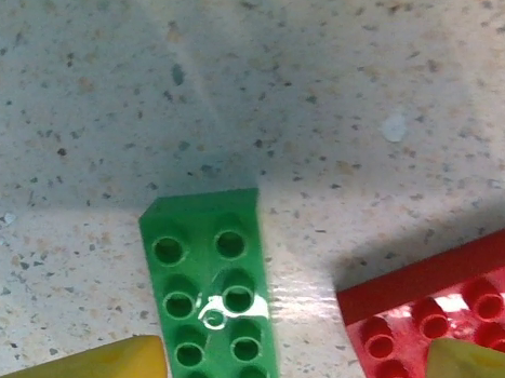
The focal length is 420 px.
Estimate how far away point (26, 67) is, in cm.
11.5
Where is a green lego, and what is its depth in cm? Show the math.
Position in the image: (203, 244)
Edges: (157, 307), (267, 295)
Apparent size = √((267 - 157)² + (307 - 295)²) = 111 px
Real size ≈ 3.0 cm
Depth = focal length × real size / apparent size = 420 × 3.0 / 111 = 11.4 cm
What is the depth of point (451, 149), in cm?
12.6
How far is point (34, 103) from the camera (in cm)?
11.7
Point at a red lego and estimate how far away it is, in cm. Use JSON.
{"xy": [491, 292], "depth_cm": 11.6}
